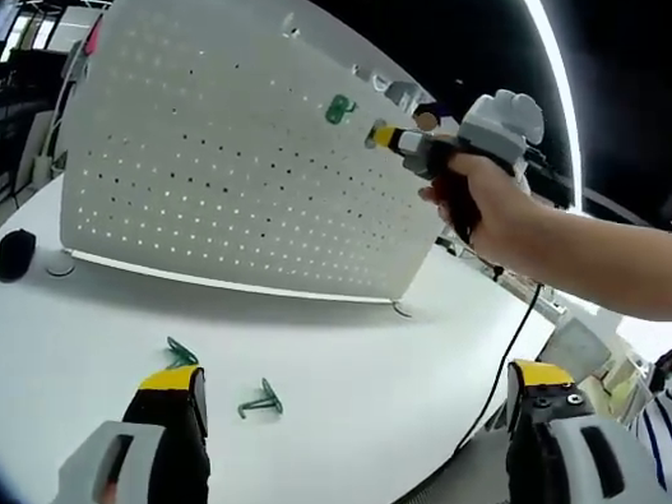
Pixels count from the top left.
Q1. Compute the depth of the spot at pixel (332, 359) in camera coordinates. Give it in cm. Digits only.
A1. 37

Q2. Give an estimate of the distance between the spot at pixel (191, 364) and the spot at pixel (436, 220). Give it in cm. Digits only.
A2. 54

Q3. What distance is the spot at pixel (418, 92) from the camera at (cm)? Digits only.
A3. 259

